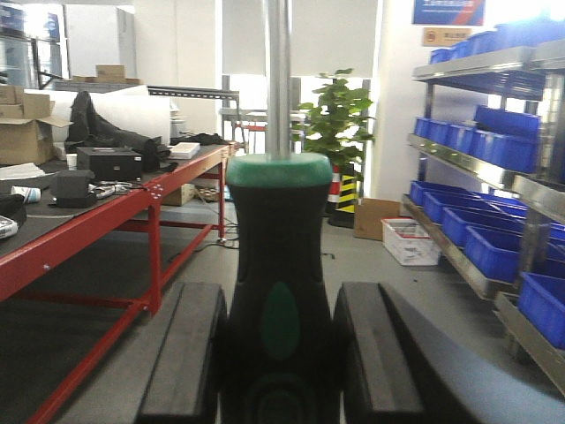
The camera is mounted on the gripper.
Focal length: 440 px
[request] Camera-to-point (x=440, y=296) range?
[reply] Estimated at 267 cm.
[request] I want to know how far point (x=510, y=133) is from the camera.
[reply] About 314 cm.
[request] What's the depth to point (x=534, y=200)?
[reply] 166 cm or so.
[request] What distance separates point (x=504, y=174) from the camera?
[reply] It's roughly 192 cm from the lens.
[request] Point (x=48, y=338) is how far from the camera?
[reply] Looks like 209 cm.
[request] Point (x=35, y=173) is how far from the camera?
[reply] The camera is 210 cm from point (x=35, y=173).
